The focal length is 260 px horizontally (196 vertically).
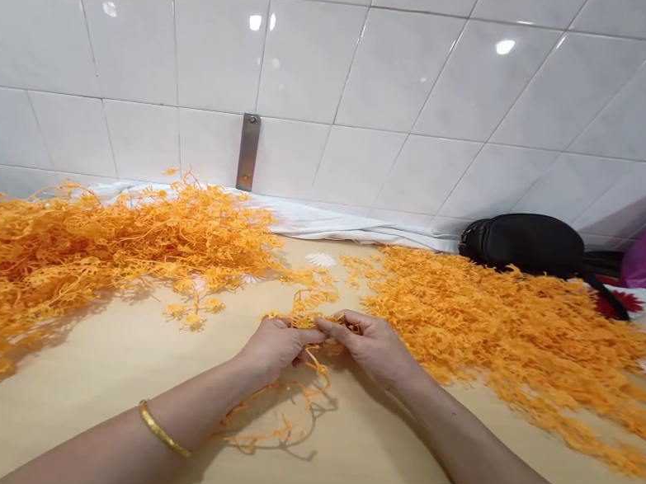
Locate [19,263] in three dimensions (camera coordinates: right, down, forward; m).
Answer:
(-0.375, 0.034, 0.242)

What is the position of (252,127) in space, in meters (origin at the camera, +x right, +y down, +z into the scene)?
(-0.140, -0.299, 0.502)

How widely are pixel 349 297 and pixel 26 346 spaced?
1.380 feet

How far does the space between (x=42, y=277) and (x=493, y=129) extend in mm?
783

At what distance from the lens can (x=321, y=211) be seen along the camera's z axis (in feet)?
2.049

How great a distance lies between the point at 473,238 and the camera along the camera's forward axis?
652mm

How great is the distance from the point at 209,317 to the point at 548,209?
0.800m

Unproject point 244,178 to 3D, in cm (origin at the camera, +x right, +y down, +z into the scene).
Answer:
(-17.2, -18.5, 55.3)

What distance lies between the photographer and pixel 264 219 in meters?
0.429

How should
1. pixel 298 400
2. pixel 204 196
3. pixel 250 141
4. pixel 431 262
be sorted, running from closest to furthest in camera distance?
pixel 298 400 < pixel 204 196 < pixel 250 141 < pixel 431 262

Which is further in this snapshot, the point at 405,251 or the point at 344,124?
the point at 405,251

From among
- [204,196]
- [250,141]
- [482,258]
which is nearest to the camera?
[204,196]

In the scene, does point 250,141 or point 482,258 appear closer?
point 250,141

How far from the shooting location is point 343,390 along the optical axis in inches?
11.01

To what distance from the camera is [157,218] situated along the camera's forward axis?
364mm

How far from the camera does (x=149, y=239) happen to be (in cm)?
36.8

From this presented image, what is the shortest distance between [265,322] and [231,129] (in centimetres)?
47.9

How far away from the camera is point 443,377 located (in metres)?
0.329

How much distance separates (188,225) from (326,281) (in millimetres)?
262

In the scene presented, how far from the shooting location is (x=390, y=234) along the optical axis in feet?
2.091

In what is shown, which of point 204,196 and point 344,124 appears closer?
point 204,196

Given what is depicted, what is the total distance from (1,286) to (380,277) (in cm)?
55.0

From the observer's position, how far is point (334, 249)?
59.0 centimetres
